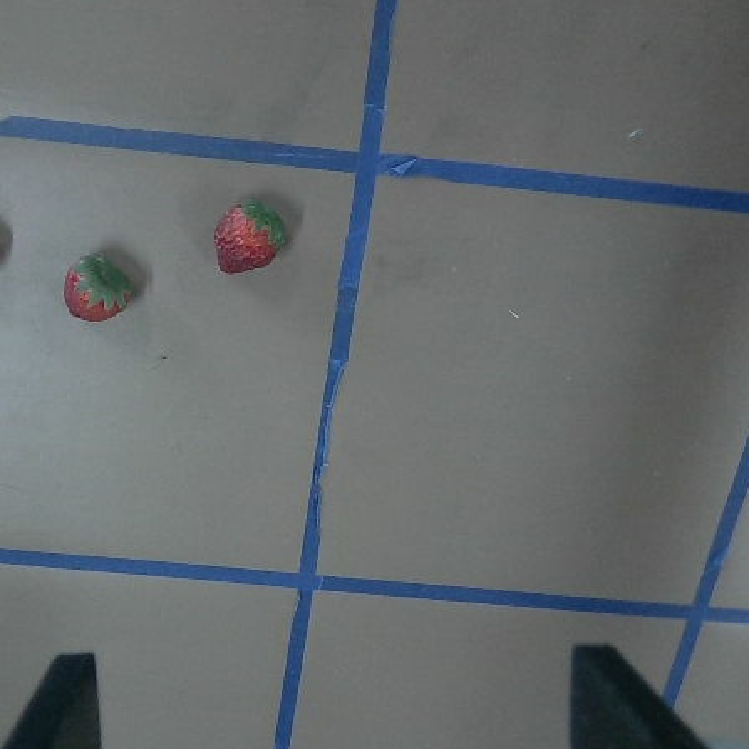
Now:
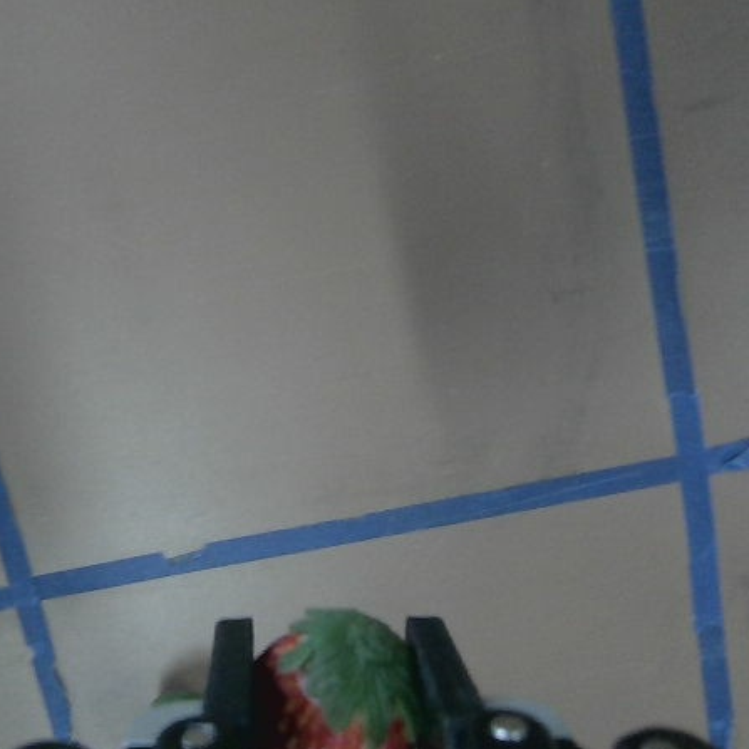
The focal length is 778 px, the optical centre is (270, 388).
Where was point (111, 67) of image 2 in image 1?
out of view
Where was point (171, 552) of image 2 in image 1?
out of view
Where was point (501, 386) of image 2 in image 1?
[252, 59]
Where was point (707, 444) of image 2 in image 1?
[381, 151]
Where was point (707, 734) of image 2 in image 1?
[327, 368]
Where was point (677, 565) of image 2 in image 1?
[339, 235]
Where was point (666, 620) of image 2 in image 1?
[321, 274]
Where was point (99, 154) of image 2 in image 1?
out of view
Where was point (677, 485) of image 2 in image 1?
[353, 175]
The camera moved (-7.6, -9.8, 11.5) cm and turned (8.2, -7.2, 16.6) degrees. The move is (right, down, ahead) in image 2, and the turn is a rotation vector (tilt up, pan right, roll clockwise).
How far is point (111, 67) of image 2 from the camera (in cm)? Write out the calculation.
In image 1: out of view, so can't triangulate
Depth ≈ 25.1 cm
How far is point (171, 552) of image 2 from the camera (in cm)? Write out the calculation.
In image 1: out of view, so can't triangulate
Depth ≈ 28.0 cm
